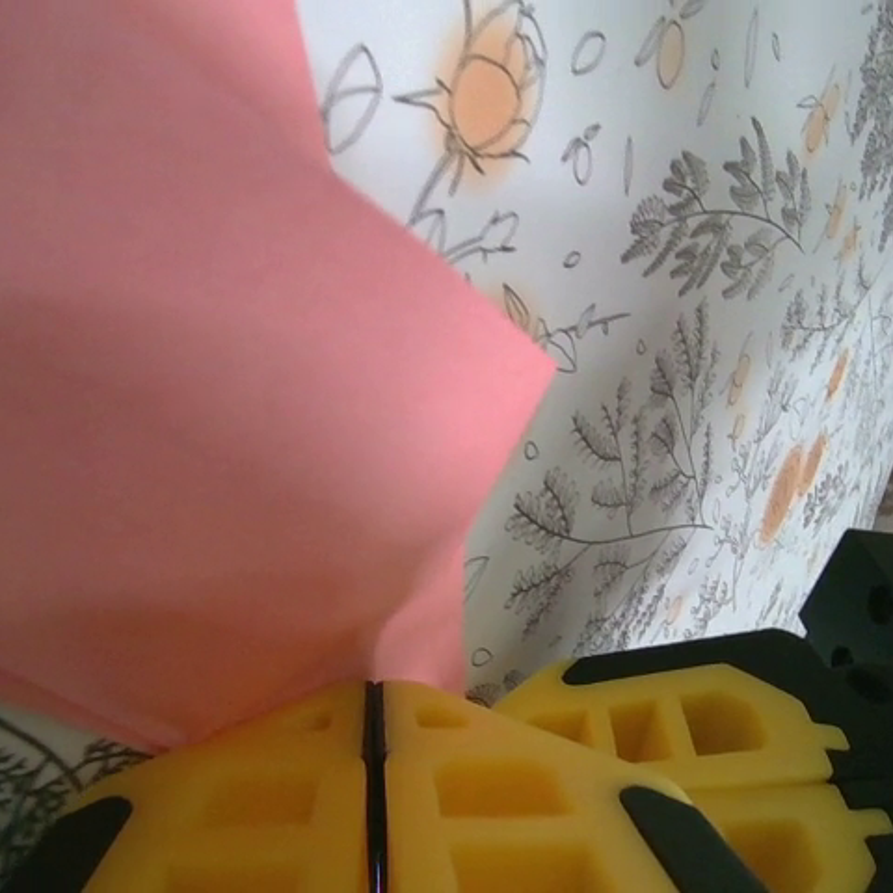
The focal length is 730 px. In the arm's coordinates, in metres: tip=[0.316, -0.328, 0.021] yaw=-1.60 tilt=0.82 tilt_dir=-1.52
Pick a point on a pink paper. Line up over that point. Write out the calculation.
Pink paper: pixel (136, 428)
Spot straight below the gripper: (343, 693)
Error right in the picture ≈ -0.025 m
Error up in the picture ≈ 0.046 m
Picture right, in the arm's axes = (cos(yaw), sin(yaw)) = (cos(-1.60), sin(-1.60)) = (-0.029, -1.000)
Picture up, in the arm's axes = (-sin(yaw), cos(yaw)) = (1.000, -0.029)
Move = error right × picture right + error up × picture up = -0.025 × (-0.029, -1.000) + 0.046 × (1.000, -0.029) = (0.047, 0.024) m
Target = tip + move = (0.316, -0.328) + (0.047, 0.024) = (0.363, -0.304) m
Length of the move = √(0.047² + 0.024²) = 0.053 m
Lined up to begin with (within 0.02 m)? 0.053 ≥ 0.02, so no
